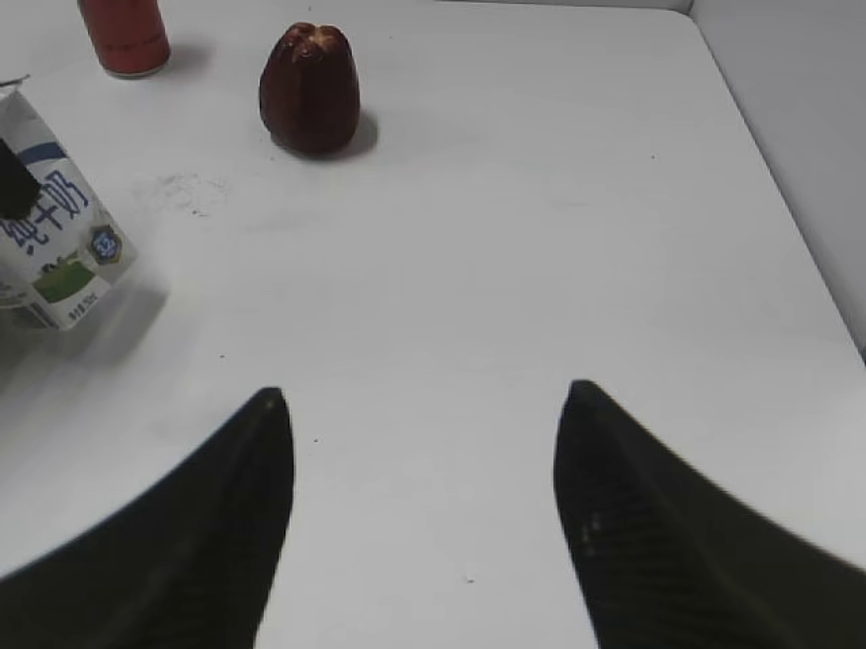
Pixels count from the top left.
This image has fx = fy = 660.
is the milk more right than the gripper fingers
No
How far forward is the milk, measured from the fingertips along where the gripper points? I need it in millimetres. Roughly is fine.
219
